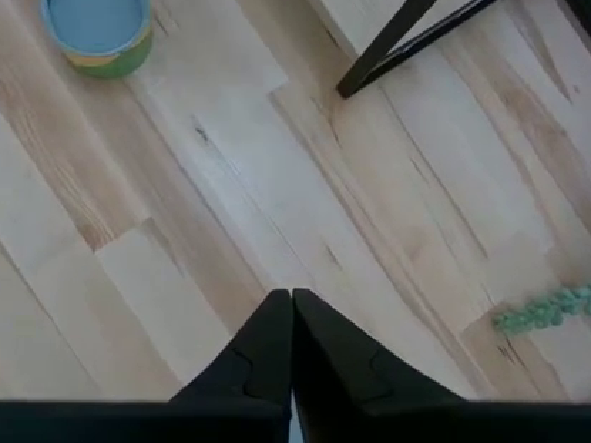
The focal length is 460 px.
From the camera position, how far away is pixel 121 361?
0.924 feet

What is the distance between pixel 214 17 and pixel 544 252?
296 millimetres

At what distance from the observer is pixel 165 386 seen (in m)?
0.286

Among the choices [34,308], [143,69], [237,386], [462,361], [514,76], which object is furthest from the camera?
[514,76]

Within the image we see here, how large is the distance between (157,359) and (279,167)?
0.500 feet

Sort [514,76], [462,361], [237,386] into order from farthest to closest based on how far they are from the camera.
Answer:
1. [514,76]
2. [462,361]
3. [237,386]

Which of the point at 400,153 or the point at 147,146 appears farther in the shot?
the point at 400,153

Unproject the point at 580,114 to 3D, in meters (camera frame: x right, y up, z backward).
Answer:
(0.219, 0.082, -0.381)

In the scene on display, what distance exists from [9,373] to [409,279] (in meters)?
0.272

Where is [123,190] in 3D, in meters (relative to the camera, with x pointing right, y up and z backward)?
(-0.114, 0.021, -0.294)

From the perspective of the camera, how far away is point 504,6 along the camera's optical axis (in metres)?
0.376

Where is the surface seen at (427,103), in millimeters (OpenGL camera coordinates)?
(96, 87, -352)

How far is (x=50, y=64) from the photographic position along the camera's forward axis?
292 millimetres

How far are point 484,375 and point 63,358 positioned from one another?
289mm

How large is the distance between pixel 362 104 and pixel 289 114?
54mm

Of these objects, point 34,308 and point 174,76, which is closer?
point 34,308

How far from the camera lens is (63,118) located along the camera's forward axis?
0.951 ft

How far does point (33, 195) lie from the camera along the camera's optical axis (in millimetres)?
280

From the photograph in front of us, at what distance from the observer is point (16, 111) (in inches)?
11.15

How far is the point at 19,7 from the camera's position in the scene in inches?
11.45

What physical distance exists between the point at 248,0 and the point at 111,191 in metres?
0.167

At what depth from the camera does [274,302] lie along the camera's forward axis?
0.309 feet
